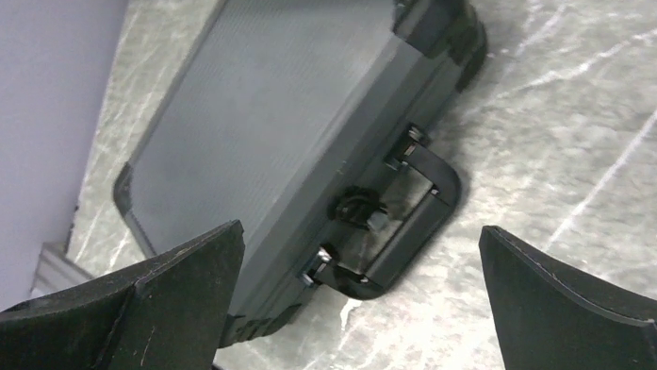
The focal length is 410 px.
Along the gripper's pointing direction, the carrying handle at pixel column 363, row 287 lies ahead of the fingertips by 0.07 m.
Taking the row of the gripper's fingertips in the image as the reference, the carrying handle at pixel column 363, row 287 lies below it.
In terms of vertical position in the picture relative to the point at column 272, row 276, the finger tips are further up.
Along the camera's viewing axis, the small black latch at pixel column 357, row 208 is 0.32 m out.
